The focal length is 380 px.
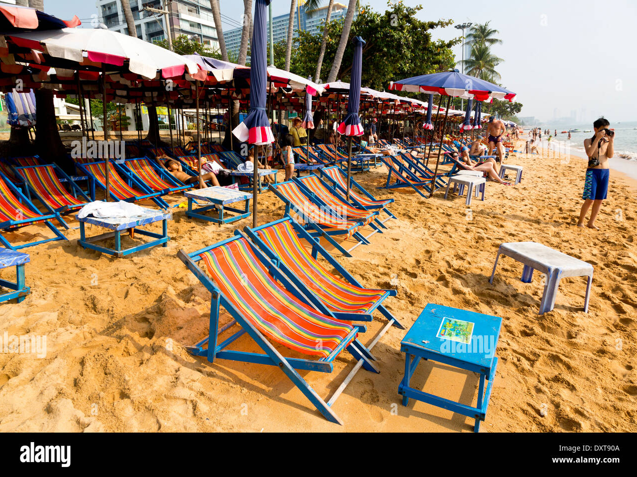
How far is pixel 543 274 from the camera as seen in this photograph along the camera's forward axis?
4.67 meters

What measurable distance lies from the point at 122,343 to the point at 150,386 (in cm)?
59

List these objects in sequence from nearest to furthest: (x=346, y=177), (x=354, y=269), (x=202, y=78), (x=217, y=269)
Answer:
(x=217, y=269)
(x=354, y=269)
(x=202, y=78)
(x=346, y=177)

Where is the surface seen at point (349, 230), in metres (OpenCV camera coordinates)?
(0.41, -0.11, 5.00)

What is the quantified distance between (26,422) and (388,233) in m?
4.80

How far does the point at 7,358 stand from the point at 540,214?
8.29m

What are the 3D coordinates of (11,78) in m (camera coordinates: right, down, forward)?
(-5.68, -2.97, 7.03)

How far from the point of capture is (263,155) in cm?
988

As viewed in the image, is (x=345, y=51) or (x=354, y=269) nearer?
(x=354, y=269)

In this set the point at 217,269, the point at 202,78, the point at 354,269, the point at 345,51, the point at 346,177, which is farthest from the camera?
the point at 345,51

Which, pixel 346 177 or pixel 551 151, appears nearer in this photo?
pixel 346 177

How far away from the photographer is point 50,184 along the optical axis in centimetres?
617

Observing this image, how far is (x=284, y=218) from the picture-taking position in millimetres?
3870

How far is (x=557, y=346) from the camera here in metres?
3.18

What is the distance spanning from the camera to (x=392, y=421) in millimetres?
2311

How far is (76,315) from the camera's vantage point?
3.23 meters

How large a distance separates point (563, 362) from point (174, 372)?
292 centimetres

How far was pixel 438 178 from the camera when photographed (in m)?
10.6

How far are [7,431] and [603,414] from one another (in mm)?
3533

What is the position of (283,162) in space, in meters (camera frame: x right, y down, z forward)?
(-0.98, -2.10, 10.46)

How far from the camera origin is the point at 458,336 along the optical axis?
2.45 meters

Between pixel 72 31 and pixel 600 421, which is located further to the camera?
pixel 72 31

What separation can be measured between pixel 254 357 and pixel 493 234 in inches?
192
